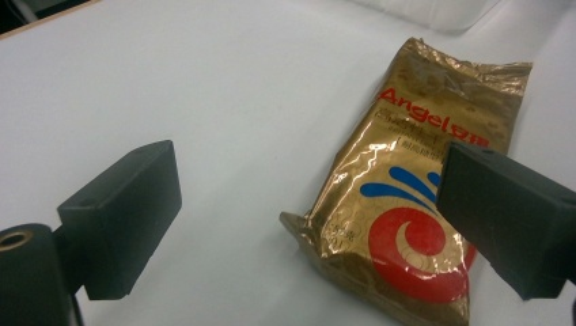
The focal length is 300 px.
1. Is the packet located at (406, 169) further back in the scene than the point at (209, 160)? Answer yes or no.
No.
